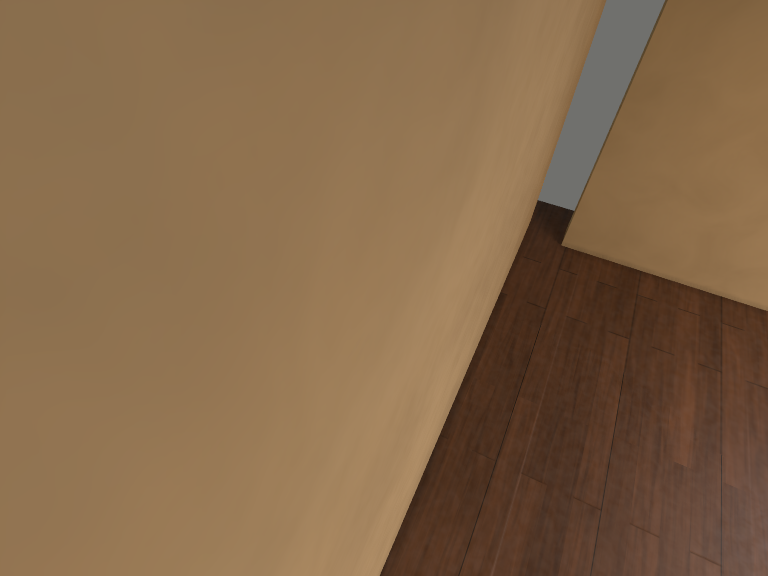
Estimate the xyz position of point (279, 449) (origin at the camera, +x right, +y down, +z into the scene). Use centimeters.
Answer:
(-8.2, 12.7, 35.7)

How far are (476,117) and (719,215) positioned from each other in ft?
9.36

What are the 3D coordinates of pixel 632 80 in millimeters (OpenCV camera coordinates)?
(1335, -1114, 2444)

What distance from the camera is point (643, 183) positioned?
2782 millimetres

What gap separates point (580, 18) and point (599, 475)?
2031 millimetres

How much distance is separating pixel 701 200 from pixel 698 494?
64.43 inches

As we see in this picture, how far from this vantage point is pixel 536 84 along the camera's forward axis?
1.00m

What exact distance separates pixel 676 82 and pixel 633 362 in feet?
5.08

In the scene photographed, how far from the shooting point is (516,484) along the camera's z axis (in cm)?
224.3

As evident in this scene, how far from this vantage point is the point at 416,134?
1.282 ft

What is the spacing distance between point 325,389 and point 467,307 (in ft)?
3.24

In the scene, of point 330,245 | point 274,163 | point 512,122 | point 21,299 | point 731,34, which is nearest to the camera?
point 21,299

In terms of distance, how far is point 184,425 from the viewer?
22.7 centimetres

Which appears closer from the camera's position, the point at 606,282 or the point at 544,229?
the point at 606,282

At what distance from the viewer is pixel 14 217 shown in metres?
0.12

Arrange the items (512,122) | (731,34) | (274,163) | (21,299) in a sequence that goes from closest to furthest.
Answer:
(21,299), (274,163), (512,122), (731,34)

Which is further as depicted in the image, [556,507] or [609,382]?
[609,382]

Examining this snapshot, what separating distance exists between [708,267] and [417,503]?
2.41 m

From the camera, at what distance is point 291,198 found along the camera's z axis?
243 millimetres

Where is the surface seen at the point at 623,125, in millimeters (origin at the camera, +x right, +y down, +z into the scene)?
(1372, -931, 2608)

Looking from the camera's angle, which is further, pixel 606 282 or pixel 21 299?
pixel 606 282

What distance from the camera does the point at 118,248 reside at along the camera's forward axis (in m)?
0.15

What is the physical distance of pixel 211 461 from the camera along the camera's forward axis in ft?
0.87
